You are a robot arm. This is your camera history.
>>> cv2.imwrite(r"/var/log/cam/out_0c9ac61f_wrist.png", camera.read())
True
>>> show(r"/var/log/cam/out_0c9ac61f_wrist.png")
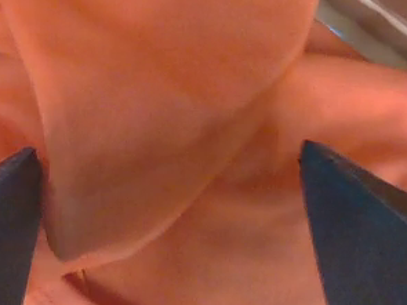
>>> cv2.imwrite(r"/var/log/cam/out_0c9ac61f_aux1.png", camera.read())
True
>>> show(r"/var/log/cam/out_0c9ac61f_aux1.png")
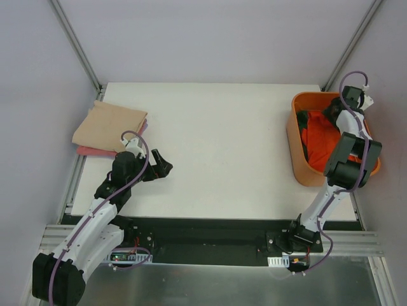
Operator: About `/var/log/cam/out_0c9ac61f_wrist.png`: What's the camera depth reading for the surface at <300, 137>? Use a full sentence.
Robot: The distance from the camera to the surface at <300, 137> comes out to 0.166 m.
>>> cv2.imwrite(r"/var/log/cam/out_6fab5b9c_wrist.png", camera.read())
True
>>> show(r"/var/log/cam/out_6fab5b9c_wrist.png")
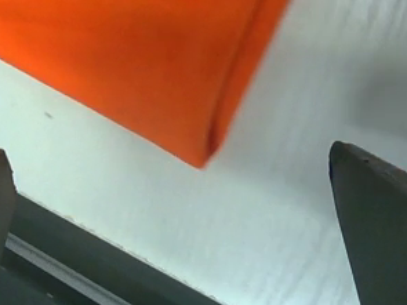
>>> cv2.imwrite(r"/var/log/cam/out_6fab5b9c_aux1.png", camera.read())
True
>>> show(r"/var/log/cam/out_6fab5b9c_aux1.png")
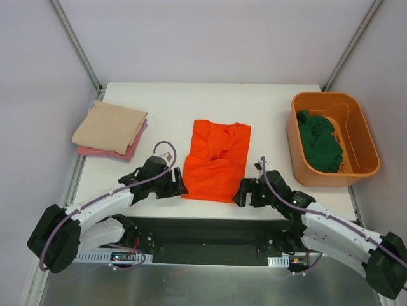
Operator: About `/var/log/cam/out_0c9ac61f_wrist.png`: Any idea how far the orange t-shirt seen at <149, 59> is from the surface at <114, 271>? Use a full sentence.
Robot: The distance separating the orange t-shirt seen at <149, 59> and the surface at <114, 271> is roughly 0.079 m.
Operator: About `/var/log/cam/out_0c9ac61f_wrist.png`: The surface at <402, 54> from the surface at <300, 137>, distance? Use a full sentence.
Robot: The 3D distance between the surface at <402, 54> and the surface at <300, 137> comes to 0.051 m.
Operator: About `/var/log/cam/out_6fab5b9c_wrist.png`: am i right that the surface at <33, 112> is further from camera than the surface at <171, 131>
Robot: yes
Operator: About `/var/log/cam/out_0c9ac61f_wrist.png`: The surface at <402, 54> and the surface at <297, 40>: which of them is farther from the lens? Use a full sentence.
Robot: Of the surface at <402, 54> and the surface at <297, 40>, the more remote from the camera is the surface at <402, 54>.
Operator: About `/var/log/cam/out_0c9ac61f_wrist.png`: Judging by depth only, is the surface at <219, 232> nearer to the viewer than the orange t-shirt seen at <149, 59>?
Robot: no
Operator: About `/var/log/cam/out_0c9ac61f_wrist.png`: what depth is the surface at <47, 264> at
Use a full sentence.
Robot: Looking through the camera, the surface at <47, 264> is about 0.139 m away.
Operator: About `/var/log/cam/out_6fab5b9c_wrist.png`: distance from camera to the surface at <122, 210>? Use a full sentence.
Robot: The camera is separated from the surface at <122, 210> by 0.209 m.
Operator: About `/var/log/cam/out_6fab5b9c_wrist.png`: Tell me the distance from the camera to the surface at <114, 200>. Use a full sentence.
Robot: The camera sees the surface at <114, 200> at a depth of 0.210 m.
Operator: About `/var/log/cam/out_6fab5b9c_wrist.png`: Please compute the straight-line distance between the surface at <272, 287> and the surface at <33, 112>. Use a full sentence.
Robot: The real-world distance between the surface at <272, 287> and the surface at <33, 112> is approximately 0.113 m.
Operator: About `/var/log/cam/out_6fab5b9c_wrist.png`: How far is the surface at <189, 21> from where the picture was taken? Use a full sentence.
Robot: As far as I can tell, the surface at <189, 21> is 0.170 m from the camera.
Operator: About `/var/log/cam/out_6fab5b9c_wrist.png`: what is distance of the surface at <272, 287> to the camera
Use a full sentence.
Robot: The surface at <272, 287> lies at roughly 0.190 m from the camera.
